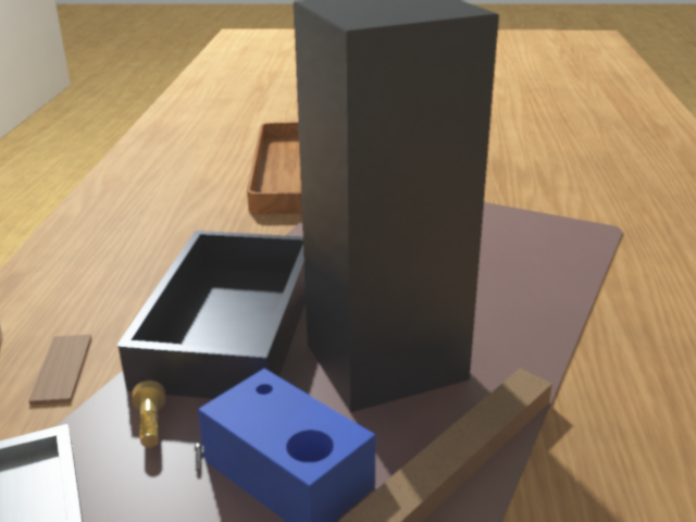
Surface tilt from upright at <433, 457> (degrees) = 90
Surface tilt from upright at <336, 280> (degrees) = 0
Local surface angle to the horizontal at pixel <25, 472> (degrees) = 0
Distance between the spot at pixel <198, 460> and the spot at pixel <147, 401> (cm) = 5.2
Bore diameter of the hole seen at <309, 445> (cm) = 2.4
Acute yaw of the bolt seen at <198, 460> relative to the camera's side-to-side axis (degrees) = 82
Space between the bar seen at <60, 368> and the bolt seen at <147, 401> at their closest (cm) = 4.3
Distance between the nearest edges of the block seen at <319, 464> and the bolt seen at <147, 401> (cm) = 2.7
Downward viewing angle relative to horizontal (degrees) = 29
